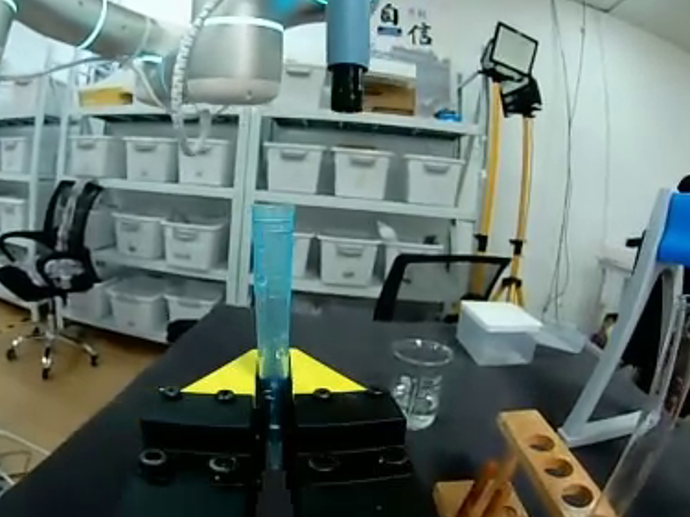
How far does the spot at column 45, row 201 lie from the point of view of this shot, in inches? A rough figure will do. around 76 in
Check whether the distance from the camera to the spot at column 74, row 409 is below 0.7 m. nope
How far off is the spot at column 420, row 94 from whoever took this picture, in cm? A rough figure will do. around 225 cm
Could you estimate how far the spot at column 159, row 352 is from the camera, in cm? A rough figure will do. around 198 cm
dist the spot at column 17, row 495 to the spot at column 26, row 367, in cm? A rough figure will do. around 185 cm
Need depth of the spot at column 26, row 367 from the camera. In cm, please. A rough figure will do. around 140 cm
